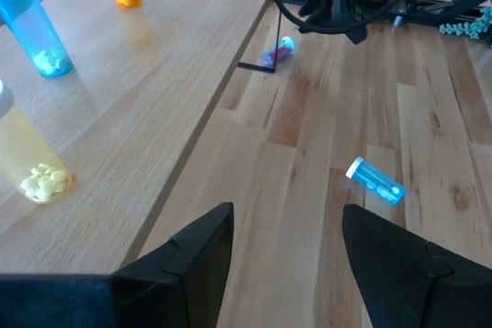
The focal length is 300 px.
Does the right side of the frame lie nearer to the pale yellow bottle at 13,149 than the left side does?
No.

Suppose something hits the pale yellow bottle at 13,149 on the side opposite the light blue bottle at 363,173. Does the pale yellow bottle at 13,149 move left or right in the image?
Right.

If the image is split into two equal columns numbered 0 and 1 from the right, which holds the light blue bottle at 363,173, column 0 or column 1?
Column 0.

